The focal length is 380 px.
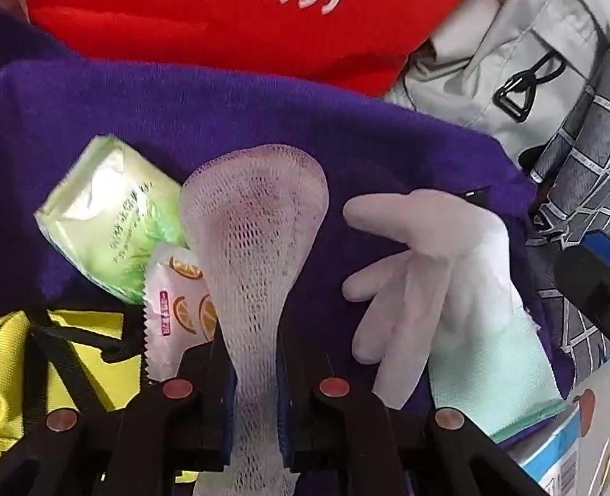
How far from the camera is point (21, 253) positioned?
0.433 feet

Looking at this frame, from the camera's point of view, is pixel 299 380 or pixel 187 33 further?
pixel 187 33

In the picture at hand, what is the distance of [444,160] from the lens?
24.3 centimetres

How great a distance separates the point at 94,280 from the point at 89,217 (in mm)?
27

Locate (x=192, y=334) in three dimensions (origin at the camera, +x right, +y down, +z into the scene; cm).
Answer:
(-3.9, 3.1, 12.5)

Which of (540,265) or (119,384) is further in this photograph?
(540,265)

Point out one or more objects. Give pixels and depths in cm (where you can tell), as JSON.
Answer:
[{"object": "mint cuff", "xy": [490, 378], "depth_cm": 15.4}, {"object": "yellow pouch", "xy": [10, 376], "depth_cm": 9.8}, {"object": "purple towel", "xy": [150, 120], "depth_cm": 16.8}, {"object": "orange-print sachet", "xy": [177, 303], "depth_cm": 12.9}, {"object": "white mesh foam sleeve", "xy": [253, 236]}, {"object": "green tissue pack", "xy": [110, 218], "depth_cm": 14.0}]

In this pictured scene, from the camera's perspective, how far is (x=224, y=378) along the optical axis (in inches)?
3.36

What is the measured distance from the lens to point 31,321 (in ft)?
0.354

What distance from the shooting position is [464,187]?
24.2cm

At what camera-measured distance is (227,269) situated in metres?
0.099

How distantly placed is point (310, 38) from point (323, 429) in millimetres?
179

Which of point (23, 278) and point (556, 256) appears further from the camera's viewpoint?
point (556, 256)

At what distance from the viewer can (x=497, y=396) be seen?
0.499 feet

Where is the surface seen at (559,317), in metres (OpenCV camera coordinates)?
(0.194, 0.055, 0.232)

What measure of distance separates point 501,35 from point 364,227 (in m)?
0.173

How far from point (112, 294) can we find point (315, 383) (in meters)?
0.101

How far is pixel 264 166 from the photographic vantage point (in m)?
0.111
